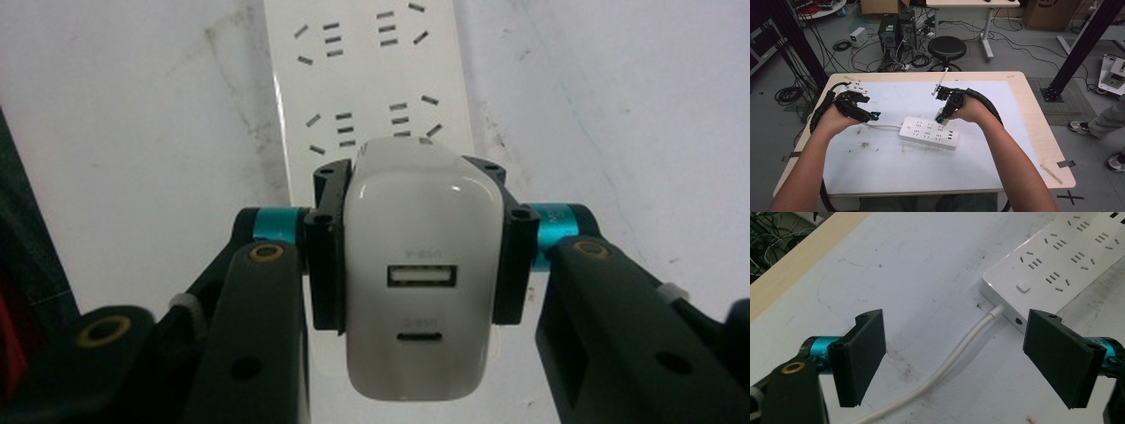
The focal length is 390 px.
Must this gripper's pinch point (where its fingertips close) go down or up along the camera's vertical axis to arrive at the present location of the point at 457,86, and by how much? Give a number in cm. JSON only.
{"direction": "up", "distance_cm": 6.1}

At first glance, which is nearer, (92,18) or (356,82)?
(356,82)

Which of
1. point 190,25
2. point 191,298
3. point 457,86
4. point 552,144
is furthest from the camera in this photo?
point 190,25

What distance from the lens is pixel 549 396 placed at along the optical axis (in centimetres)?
19.2

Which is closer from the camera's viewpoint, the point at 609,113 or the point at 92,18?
the point at 609,113

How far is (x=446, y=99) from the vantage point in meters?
0.169

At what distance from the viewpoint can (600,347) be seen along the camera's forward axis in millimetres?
57

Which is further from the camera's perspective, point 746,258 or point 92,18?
point 92,18

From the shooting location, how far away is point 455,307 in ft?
0.282

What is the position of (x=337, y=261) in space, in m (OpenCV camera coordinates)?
(-0.008, 0.011, 0.085)

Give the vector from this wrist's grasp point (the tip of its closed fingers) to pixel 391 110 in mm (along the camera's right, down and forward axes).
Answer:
(-1, -52, 60)

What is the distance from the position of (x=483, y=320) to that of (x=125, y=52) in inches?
9.78

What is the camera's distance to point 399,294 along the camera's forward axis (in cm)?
8.5

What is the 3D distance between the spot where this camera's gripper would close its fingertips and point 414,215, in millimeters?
32

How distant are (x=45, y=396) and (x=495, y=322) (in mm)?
84

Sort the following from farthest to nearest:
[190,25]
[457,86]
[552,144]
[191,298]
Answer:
1. [190,25]
2. [552,144]
3. [457,86]
4. [191,298]

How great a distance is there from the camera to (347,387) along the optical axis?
8.15 inches

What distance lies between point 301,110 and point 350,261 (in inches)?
4.52

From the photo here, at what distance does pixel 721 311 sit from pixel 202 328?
0.743 feet

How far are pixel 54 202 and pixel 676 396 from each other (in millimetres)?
296

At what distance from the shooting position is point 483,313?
0.087 meters

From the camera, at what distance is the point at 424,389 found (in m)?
0.092

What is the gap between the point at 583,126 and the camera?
18.9cm

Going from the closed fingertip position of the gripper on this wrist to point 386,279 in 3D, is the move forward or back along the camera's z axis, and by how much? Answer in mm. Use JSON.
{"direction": "back", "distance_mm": 28}

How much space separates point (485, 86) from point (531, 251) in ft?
0.435

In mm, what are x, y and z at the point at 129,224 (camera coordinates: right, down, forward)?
(-143, 8, 224)

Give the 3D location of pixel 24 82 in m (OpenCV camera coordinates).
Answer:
(-0.213, -0.079, 0.232)
